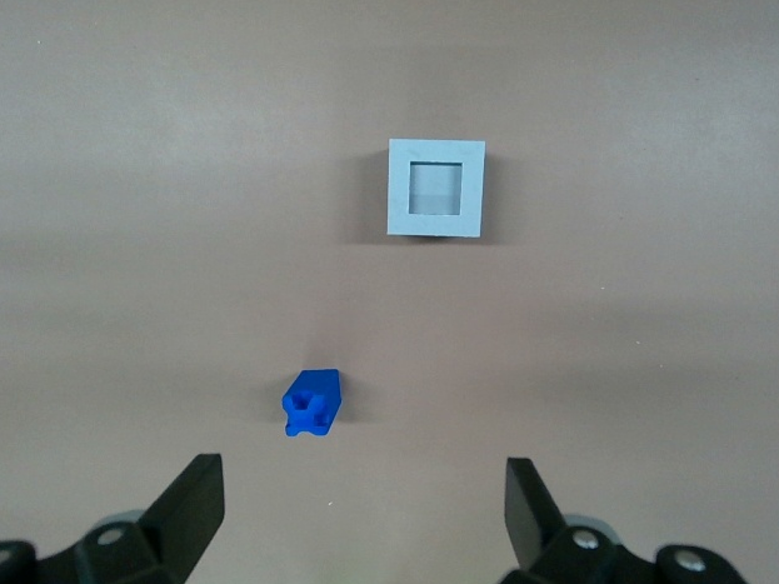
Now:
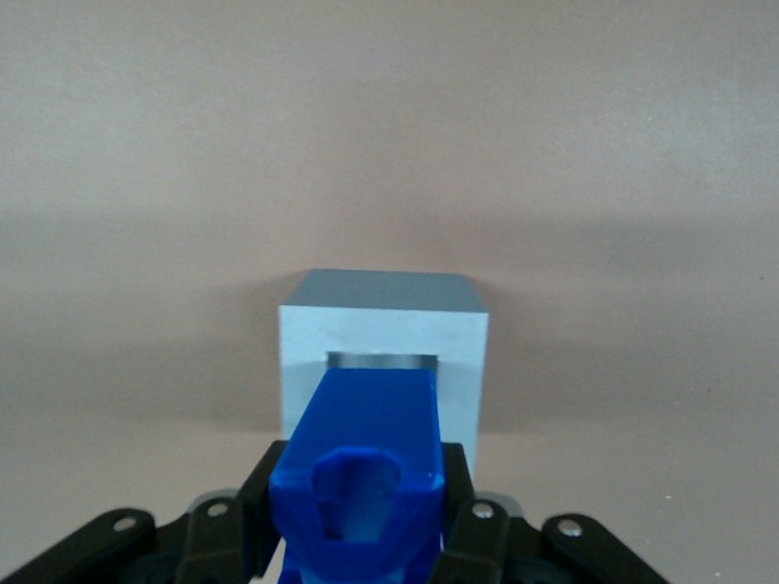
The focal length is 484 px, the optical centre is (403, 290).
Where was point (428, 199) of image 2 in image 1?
[455, 107]
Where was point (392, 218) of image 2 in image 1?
[435, 118]
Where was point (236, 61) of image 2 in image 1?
[358, 38]
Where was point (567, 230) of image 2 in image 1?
[530, 123]
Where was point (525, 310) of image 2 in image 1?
[509, 169]
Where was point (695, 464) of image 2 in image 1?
[616, 266]
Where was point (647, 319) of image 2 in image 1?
[579, 174]
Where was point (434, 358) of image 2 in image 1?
[458, 165]
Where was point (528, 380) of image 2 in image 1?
[513, 211]
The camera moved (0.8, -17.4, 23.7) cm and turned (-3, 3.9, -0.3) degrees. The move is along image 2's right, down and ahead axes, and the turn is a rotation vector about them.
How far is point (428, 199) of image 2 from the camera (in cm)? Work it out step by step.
In image 1: (455, 107)
Lens distortion: small
Corrected for the turn = (455, 107) rotated by (3, -3.9, 0.3) degrees = (424, 79)
Parallax in y = 79 − 199 = -120 px
Pixels from centre = 79 − 290 = -211 px
Depth = (focal length × move down − pixels from centre × move ahead) / parallax = (484 × (-17.4) − (-211) × 23.7) / (-120) = (-8421.6 − (-5000.7)) / (-120) = -3420.9 / (-120) = 28.5 cm
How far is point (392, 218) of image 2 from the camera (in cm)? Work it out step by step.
In image 1: (435, 118)
Lens distortion: small
Corrected for the turn = (435, 118) rotated by (3, -3.9, 0.3) degrees = (403, 89)
Parallax in y = 89 − 218 = -129 px
Pixels from centre = 89 − 290 = -201 px
Depth = (focal length × move down − pixels from centre × move ahead) / parallax = (484 × (-17.4) − (-201) × 23.7) / (-129) = (-8421.6 − (-4763.7)) / (-129) = -3657.9 / (-129) = 28.4 cm
